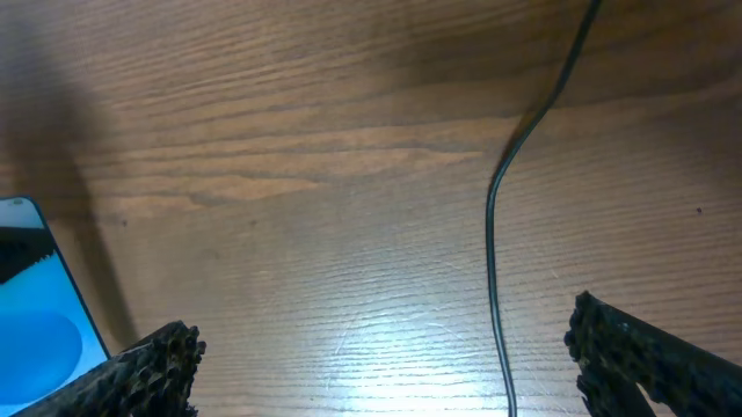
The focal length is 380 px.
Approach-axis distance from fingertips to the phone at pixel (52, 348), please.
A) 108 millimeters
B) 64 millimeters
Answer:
A
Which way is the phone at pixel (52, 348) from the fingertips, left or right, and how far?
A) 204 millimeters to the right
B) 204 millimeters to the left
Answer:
B
